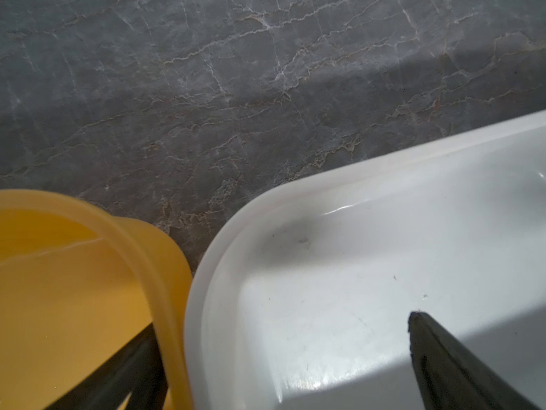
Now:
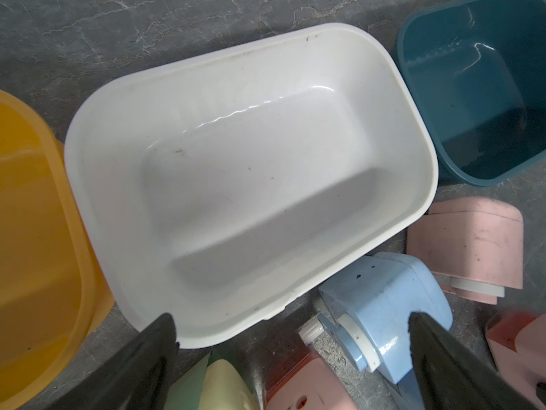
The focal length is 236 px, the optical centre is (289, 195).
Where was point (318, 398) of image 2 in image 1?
out of view
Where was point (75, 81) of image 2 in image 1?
[184, 124]
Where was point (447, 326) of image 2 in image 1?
out of view
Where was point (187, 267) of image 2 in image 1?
out of view
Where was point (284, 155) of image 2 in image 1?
[446, 263]
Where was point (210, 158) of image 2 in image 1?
[344, 256]
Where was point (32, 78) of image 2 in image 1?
[135, 117]
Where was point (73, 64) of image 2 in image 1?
[184, 100]
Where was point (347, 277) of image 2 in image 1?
out of view
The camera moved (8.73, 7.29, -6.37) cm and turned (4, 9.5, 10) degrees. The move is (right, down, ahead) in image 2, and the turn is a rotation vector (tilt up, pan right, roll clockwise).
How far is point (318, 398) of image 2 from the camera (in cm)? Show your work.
In image 1: out of view, so can't triangulate
Depth by eye ~ 14.5 cm
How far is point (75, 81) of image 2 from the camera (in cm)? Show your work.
In image 1: (184, 124)
Lens distortion: small, but non-square pixels can throw off triangulation
Depth by eye ~ 19.9 cm
